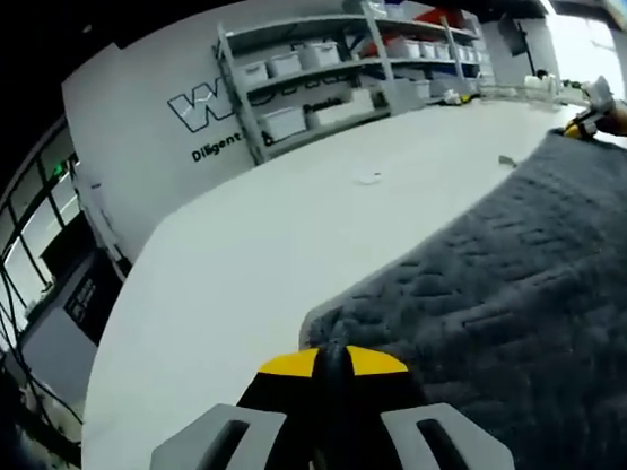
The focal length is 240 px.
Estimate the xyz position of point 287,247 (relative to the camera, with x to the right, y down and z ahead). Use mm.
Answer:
(-27, 13, 249)

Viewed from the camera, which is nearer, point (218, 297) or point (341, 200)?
point (218, 297)

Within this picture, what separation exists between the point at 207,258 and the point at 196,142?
2.251 metres

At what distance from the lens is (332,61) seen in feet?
5.874

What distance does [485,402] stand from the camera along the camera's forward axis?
59 mm

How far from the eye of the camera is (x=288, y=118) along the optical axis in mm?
2029

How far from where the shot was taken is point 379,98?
231.7 cm

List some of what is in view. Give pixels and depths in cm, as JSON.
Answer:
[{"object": "pale wall", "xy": [145, 122], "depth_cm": 171.6}, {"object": "little pale disc", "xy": [367, 177], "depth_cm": 34.7}, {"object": "broad white table", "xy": [269, 258], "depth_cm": 24.3}]

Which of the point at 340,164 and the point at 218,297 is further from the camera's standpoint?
the point at 340,164

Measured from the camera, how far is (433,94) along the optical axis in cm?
244.7

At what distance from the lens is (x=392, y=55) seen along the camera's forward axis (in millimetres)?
2260

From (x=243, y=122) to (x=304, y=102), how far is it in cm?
73.1

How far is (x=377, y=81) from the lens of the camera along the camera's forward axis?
2563mm

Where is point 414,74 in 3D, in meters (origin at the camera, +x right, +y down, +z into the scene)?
(1.466, -2.473, 2.804)

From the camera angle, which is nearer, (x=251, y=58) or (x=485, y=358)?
(x=485, y=358)

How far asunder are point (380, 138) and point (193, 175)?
2.109 m

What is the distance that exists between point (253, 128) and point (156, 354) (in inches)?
73.12

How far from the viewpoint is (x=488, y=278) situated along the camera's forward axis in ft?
0.371
